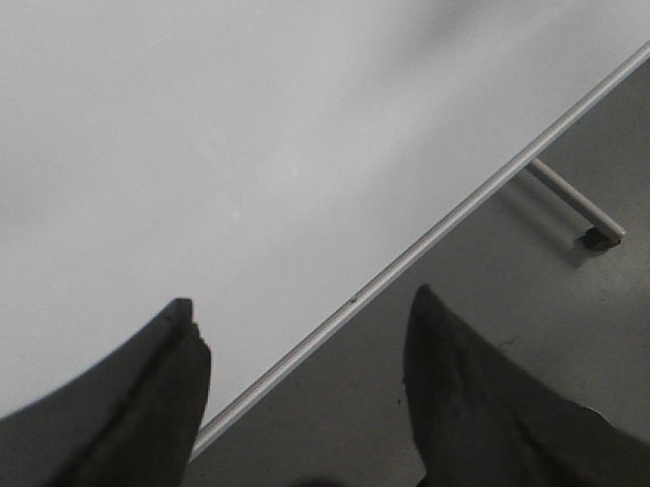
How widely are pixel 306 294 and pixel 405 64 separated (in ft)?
0.60

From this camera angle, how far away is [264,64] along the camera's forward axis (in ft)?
1.09

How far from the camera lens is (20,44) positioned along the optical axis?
256 mm

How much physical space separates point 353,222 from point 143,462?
0.35 meters

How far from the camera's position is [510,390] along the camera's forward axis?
0.279 ft

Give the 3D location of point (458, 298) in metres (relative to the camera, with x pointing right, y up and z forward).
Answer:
(0.279, -0.114, 1.202)

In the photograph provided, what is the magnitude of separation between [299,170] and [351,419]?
828mm

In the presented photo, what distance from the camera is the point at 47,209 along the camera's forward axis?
11.57 inches

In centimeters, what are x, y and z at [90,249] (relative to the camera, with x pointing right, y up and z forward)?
(-13.2, -0.3, 31.6)

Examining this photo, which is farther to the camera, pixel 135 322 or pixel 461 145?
pixel 461 145

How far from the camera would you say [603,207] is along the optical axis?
128.9 centimetres

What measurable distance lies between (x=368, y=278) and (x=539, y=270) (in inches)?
34.50

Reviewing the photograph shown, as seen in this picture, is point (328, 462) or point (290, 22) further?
point (328, 462)

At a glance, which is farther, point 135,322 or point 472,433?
point 135,322

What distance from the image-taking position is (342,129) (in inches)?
15.21

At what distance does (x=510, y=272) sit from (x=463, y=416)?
1196 mm

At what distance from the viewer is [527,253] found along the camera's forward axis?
4.088ft

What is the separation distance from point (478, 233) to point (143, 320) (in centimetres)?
101.0

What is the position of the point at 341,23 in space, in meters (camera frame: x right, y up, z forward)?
(0.010, 0.139, 0.352)

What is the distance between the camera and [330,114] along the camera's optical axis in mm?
376

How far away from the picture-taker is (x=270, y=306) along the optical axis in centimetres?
41.4

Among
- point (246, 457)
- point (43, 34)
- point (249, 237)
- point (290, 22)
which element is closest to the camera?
point (43, 34)

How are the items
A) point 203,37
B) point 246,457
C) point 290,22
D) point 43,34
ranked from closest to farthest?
point 43,34 → point 203,37 → point 290,22 → point 246,457
